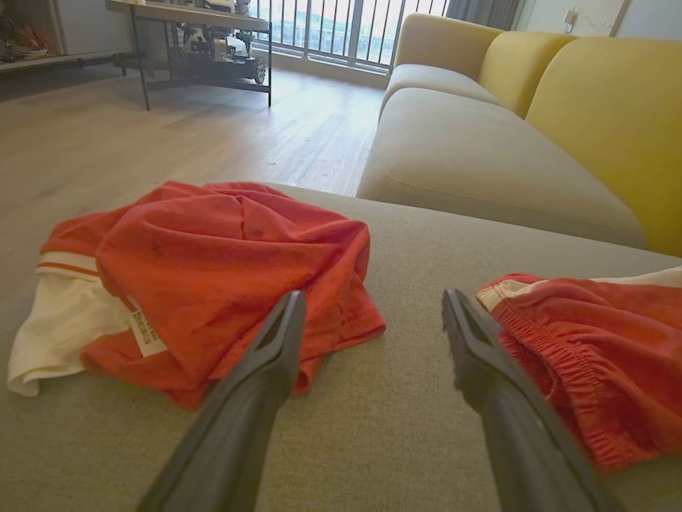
1. Can the camera see the yellow sofa right now? Reply YES or NO.
YES.
2. Distance from camera to the surface at (421, 161): does it exceed 32 cm? Reply YES or NO.
YES.
